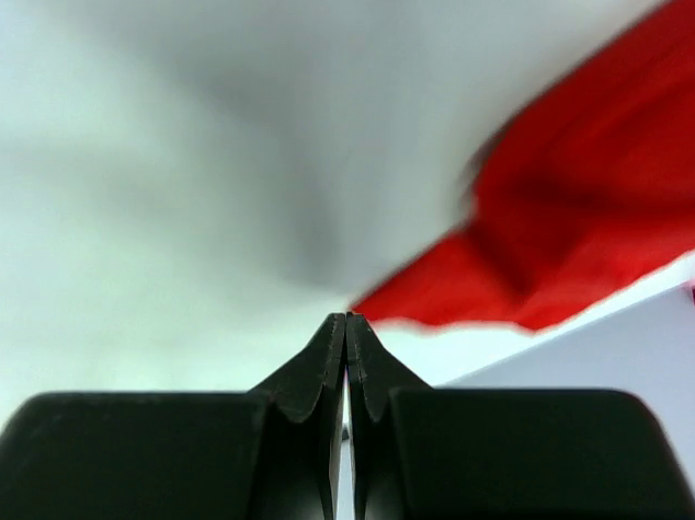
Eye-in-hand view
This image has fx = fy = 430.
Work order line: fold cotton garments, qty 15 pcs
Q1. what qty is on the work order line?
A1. 15 pcs

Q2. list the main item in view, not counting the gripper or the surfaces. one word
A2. Cloth

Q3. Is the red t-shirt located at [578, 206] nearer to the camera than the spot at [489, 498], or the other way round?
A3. spot at [489, 498]

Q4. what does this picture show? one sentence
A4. Dark gripper jaws point at a crumpled piece of red fabric lying on a white surface.

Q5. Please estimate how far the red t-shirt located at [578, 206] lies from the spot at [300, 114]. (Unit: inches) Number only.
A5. 2.7

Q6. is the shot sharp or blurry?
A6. It's blurry, with the background soft and the gripper jaws somewhat clearer.

